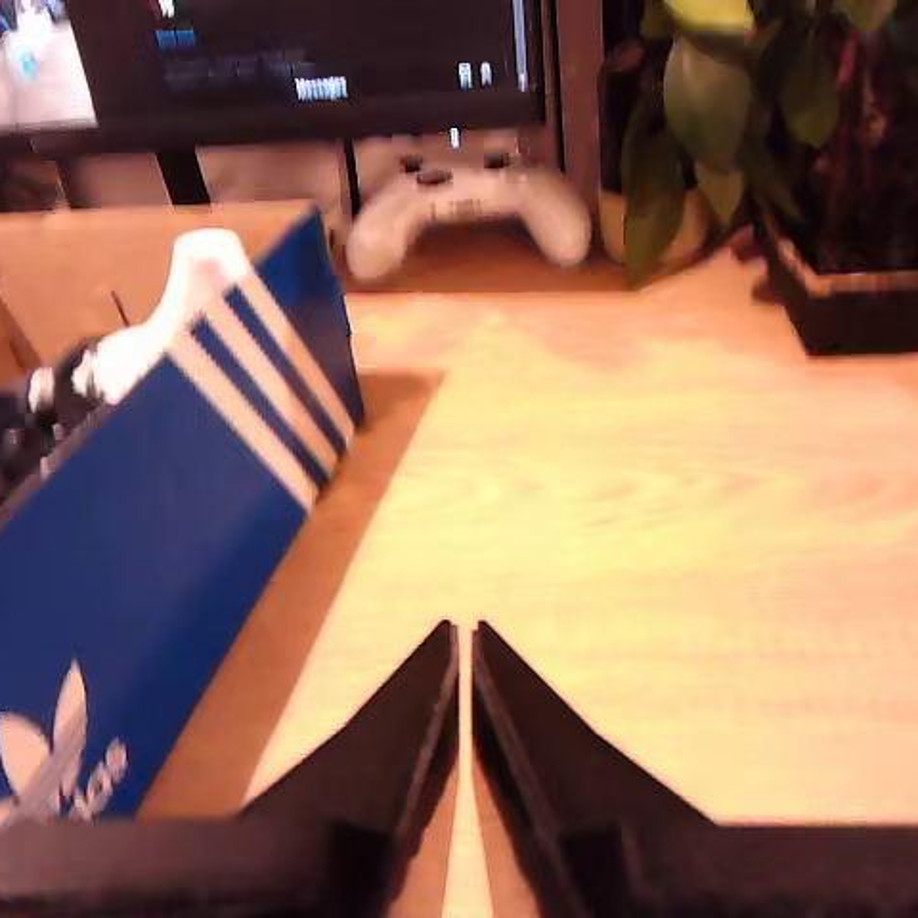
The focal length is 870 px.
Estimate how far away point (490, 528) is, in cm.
35.8
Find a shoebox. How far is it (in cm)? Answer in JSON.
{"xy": [58, 658], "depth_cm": 23.4}
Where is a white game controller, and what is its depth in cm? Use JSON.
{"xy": [419, 199], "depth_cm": 56.9}
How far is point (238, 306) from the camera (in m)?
0.317
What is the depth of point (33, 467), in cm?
29.0
